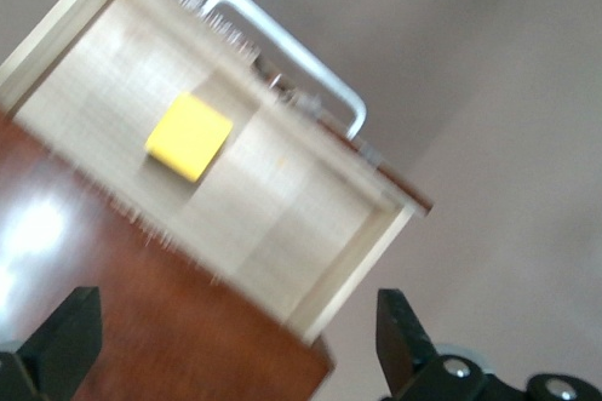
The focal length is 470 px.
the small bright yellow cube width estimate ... 0.052 meters.
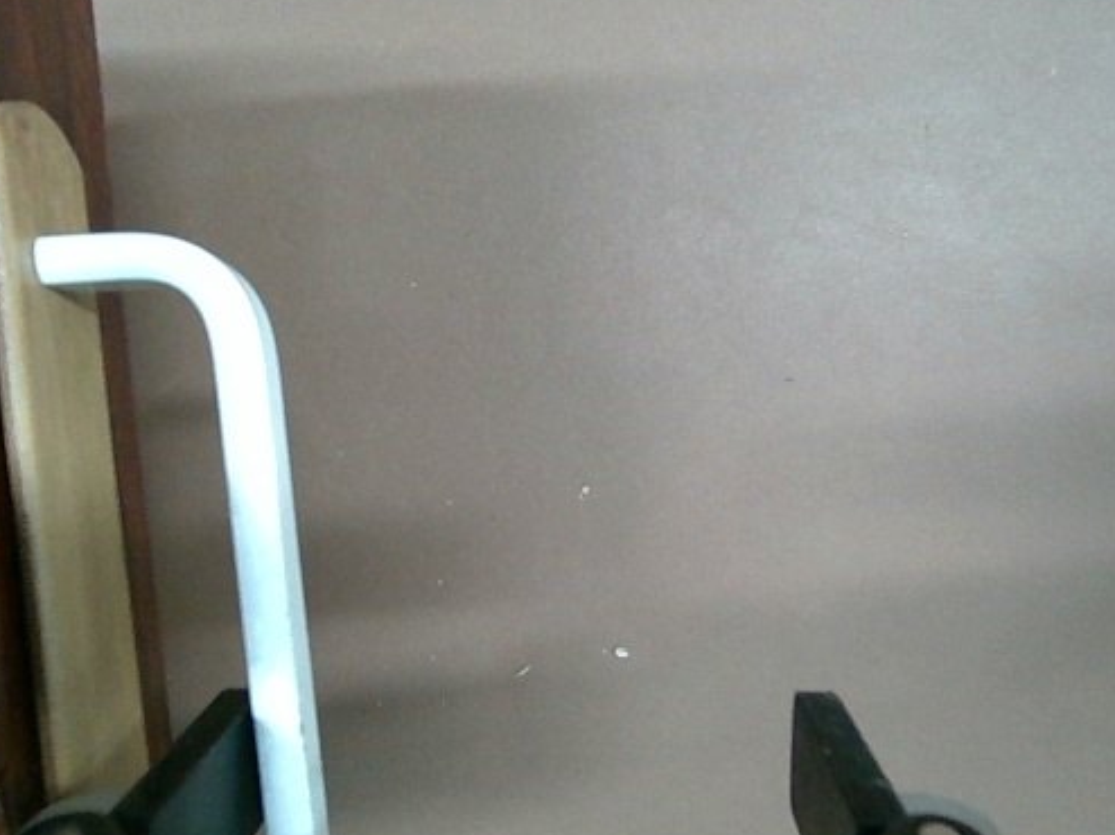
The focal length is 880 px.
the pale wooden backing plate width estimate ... 0.016 meters.
